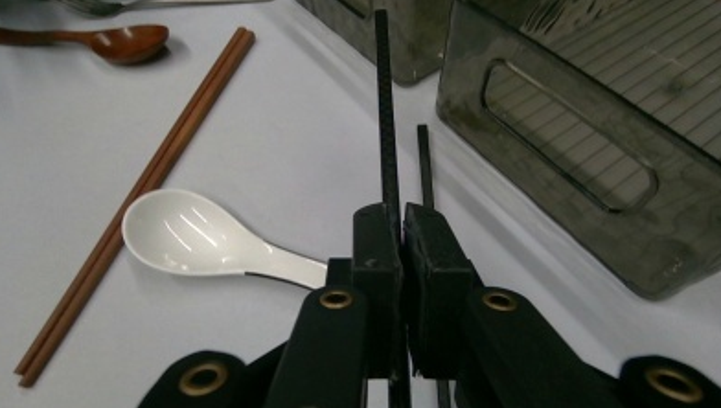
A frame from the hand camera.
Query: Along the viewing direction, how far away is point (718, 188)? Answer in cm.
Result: 12.7 centimeters
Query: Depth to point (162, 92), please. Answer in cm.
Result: 27.3 centimeters
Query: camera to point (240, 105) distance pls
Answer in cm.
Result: 26.0 centimeters
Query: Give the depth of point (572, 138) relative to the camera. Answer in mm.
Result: 225 millimeters
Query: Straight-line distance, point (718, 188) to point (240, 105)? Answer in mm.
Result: 241 millimeters
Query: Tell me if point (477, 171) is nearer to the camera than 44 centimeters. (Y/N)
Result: Y
